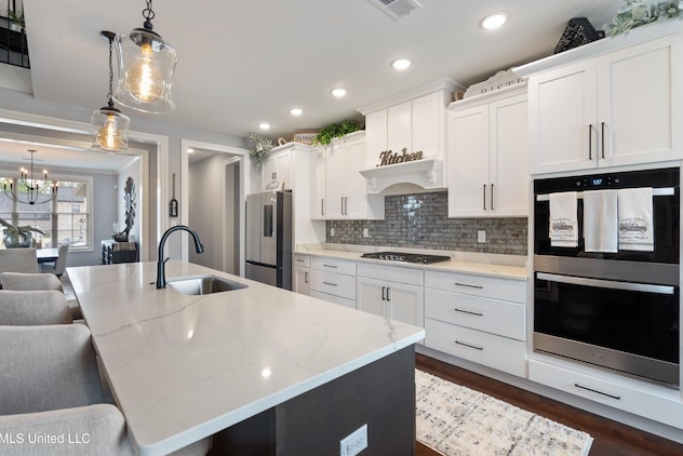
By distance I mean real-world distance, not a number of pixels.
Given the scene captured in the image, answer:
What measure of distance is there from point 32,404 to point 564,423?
8.32ft

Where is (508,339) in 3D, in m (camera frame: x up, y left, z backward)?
(-0.82, -1.23, -2.37)

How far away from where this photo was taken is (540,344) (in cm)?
222

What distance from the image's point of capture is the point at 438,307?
2754 mm

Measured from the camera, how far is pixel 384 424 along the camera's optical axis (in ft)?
3.23

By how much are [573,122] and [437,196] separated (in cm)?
139

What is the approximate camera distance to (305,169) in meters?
4.39

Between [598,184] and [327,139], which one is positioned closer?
[598,184]

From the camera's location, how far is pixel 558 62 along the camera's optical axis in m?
2.12

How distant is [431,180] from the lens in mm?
3031

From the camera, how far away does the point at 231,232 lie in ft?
17.5

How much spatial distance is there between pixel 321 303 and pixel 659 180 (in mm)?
1965

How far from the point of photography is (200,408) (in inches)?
24.9

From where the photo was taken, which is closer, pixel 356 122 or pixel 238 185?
pixel 356 122

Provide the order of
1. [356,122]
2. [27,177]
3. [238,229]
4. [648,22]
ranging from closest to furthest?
[648,22]
[356,122]
[238,229]
[27,177]

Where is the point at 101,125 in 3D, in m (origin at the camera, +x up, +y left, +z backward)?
(0.76, 1.78, -2.40)

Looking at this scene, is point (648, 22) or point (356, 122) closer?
point (648, 22)

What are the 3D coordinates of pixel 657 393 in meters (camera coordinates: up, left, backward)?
(-0.93, -1.77, -1.80)

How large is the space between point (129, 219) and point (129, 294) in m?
6.10

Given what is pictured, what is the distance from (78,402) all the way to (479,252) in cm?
294

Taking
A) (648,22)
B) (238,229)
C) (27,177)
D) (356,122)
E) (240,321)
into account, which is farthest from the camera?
(27,177)

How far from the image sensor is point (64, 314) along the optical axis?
1310 millimetres

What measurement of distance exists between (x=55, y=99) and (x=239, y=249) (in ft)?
8.87
